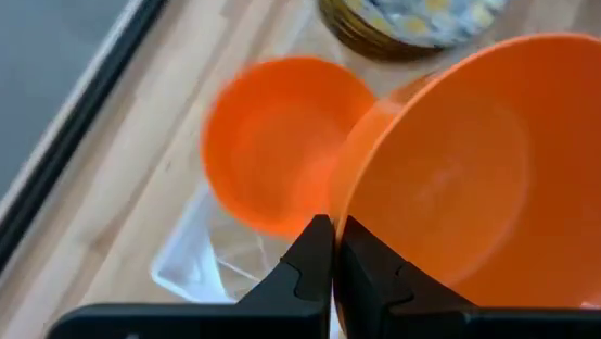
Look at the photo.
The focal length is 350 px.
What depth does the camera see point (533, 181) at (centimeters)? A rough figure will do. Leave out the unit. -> 14
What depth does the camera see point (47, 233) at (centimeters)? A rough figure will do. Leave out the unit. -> 40
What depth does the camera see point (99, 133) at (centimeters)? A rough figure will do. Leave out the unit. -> 42
